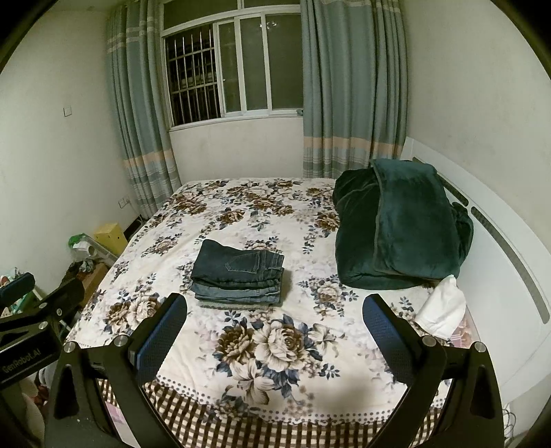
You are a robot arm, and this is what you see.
1. Guess how far pixel column 392, row 71 is from the lens. A rough figure will do.
111 centimetres
2. If I drew a straight line from the white cloth seen at column 441, row 307 to the bulky dark green blanket seen at column 399, row 224, how long would it be? A rough figure will do.
38 centimetres
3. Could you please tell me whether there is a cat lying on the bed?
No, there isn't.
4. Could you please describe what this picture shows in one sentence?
A gripper's two fingers reach toward a bed with a floral sheet, on which lie a stack of folded dark denim, a bulky dark green fabric item and a crumpled white cloth, with a curtained window behind.
5. From this vantage point, how far off is the white cloth seen at column 441, row 307? A rough figure will do.
59 centimetres
6. Judge whether the bulky dark green blanket seen at column 399, row 224 lies more than 34 centimetres away from the camera.
Yep
